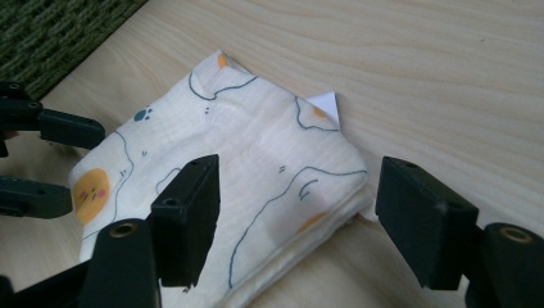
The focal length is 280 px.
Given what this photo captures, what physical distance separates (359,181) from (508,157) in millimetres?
69

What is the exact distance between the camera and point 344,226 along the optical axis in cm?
13.2

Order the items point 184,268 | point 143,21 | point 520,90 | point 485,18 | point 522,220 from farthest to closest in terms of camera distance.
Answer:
point 143,21 > point 485,18 > point 520,90 > point 522,220 > point 184,268

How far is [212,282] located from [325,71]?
135 mm

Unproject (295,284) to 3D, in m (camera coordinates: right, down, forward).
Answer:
(0.011, 0.060, 0.128)

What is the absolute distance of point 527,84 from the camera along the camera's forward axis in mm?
133

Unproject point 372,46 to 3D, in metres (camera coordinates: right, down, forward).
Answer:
(0.063, -0.066, 0.172)

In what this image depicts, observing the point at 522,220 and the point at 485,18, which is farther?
the point at 485,18

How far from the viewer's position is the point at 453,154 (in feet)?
0.428

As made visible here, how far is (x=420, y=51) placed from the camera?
0.524 ft

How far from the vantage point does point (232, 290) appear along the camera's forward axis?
11.6cm

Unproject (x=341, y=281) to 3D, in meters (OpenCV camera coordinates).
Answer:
(0.031, 0.057, 0.123)

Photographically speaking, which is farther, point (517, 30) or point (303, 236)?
point (517, 30)

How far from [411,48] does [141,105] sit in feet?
0.638

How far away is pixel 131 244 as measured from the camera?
0.198ft

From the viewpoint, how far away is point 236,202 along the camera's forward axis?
0.461 feet

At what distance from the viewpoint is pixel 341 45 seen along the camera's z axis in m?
0.180

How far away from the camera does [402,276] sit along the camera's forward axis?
116mm

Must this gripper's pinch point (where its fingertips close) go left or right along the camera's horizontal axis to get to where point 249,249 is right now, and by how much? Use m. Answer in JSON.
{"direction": "left", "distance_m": 0.018}

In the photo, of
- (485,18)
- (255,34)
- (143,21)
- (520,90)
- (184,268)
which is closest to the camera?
(184,268)

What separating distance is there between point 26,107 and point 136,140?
79mm

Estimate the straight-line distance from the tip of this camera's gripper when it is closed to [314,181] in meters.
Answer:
0.016

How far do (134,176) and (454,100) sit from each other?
0.184 m

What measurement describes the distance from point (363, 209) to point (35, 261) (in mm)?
214

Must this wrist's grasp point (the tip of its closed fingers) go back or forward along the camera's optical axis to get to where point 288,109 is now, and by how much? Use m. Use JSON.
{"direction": "forward", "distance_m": 0.031}

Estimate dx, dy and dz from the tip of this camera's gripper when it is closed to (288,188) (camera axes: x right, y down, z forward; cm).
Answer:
(-0.1, 0.9, 1.7)

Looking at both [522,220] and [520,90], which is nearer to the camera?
[522,220]
